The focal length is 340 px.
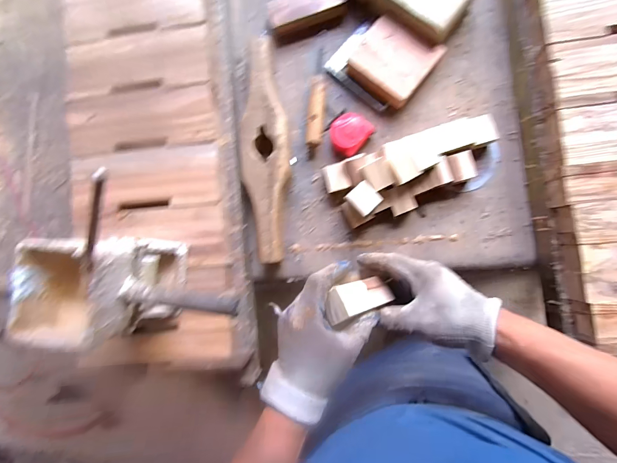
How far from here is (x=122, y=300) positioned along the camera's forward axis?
39.4 cm

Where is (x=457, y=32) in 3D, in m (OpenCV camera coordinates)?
(0.267, -0.356, 0.602)

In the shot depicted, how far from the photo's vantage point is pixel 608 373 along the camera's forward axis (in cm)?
29.8

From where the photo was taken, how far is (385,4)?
0.57 meters

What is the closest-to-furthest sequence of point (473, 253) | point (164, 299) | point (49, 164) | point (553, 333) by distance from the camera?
point (553, 333), point (164, 299), point (473, 253), point (49, 164)

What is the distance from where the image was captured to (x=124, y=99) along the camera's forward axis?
556 mm

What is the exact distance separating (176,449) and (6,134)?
1.21m

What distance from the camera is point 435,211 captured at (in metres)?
0.59

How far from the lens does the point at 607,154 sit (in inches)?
19.01

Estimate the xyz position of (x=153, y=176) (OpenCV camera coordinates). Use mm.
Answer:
(-251, -89, 546)

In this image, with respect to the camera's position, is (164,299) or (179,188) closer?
(164,299)

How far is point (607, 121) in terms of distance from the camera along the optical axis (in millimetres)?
487

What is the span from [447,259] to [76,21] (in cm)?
75.0

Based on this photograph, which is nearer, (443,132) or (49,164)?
(443,132)

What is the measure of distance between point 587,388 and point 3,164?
100.4 cm

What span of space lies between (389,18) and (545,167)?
0.35 metres

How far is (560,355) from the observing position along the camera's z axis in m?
0.32

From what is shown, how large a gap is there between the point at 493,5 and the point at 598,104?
0.25 meters

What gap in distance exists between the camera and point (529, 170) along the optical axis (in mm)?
564

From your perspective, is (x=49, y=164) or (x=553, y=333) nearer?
(x=553, y=333)

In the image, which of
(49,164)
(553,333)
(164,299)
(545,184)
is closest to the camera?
(553,333)

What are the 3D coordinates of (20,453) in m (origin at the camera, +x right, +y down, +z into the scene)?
(-1.146, 0.880, 1.336)
